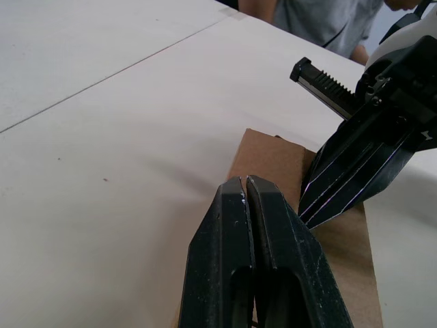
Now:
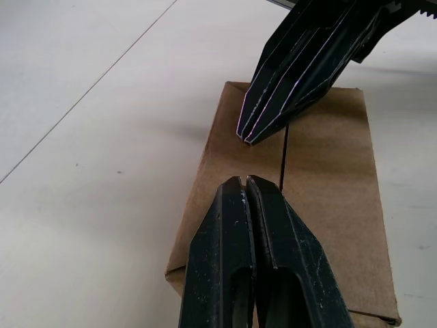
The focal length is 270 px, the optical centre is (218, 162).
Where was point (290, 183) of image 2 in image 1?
hidden
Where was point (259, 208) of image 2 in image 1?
on the gripper
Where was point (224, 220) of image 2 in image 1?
on the gripper
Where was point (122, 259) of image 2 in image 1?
[93, 270]
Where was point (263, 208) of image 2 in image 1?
on the gripper
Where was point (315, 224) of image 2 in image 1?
hidden
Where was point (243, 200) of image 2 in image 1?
on the gripper
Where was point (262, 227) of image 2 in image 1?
on the gripper
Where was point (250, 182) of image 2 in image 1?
on the gripper
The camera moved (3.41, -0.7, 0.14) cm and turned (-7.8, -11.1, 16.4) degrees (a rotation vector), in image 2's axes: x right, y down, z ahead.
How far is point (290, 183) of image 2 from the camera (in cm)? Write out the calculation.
Same point in image 1: hidden, so can't triangulate
Estimated depth ≈ 10.8 cm
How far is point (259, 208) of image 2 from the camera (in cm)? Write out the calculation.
Same point in image 1: it moves with the camera, so can't triangulate
Estimated depth ≈ 7.1 cm
